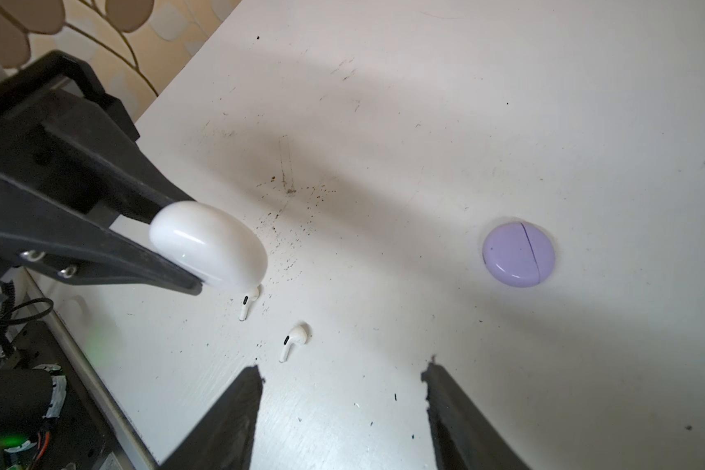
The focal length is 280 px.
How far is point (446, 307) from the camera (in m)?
0.23
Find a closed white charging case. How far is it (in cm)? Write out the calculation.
Pixel: (209, 245)
Edge pixels: (159, 211), (263, 277)
Span in pixels = √((263 − 159)² + (277 − 211)²) = 123 px
Real span ≈ 4.8 cm
Distance = focal length × real span / span in pixels = 280 × 4.8 / 123 = 10.9 cm
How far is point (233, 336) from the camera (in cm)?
27.0
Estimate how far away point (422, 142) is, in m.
0.30
